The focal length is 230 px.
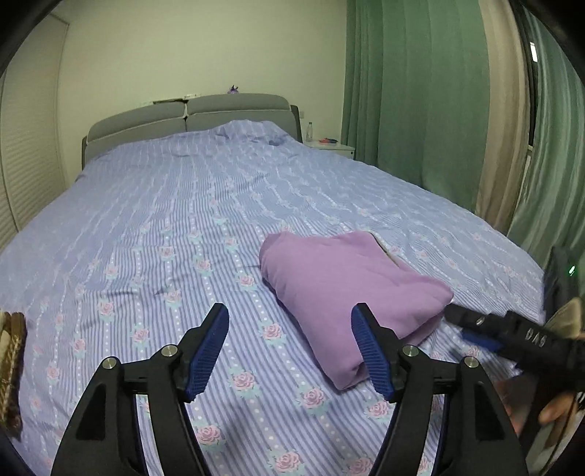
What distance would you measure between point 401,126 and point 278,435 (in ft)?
6.209

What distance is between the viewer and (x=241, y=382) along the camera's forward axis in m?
0.158

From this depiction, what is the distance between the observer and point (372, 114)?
161.6 cm

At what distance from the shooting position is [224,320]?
10.1cm

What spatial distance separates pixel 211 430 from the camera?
118 millimetres

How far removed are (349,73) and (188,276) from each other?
238.4 centimetres

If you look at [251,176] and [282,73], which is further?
[282,73]

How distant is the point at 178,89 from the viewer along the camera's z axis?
135.8cm

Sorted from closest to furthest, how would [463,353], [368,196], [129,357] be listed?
[129,357]
[463,353]
[368,196]

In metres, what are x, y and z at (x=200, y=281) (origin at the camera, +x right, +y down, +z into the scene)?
(-0.105, 0.038, 0.249)

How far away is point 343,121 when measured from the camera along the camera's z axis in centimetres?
204.3

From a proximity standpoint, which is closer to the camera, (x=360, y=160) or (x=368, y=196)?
(x=368, y=196)

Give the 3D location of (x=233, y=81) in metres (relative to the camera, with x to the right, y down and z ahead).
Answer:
(-0.492, -1.462, 1.512)

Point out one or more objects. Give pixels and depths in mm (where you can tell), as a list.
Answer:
- blue flowered bedspread (165, 227): 348 mm
- white nightstand (329, 147)
- grey headboard (190, 117): 1353 mm
- folded purple garment (347, 286)

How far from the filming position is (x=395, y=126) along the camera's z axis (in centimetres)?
144.7

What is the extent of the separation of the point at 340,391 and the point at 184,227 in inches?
12.99

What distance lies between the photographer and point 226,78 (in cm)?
147.6

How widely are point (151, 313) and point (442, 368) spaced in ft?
0.822
